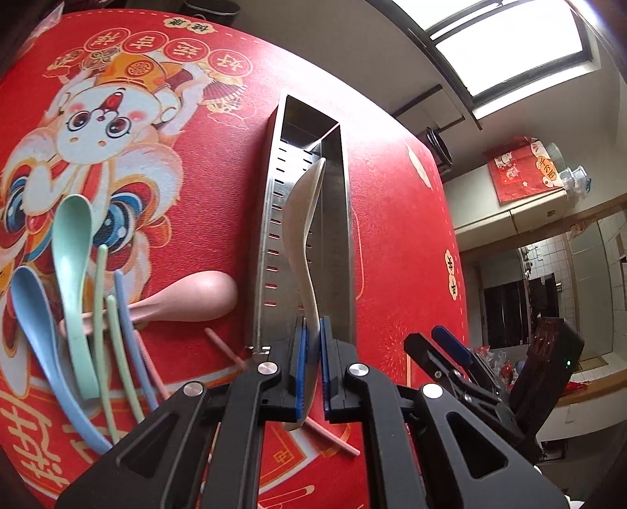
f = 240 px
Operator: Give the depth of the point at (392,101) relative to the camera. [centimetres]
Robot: 113.7 centimetres.
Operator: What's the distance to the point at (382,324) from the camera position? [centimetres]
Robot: 29.0 centimetres.
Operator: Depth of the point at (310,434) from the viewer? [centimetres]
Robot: 19.3 centimetres.
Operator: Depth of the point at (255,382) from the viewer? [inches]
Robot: 2.8 inches.
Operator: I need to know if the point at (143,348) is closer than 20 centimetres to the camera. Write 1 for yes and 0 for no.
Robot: 1
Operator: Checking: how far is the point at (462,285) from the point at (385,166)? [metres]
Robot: 0.344 metres.
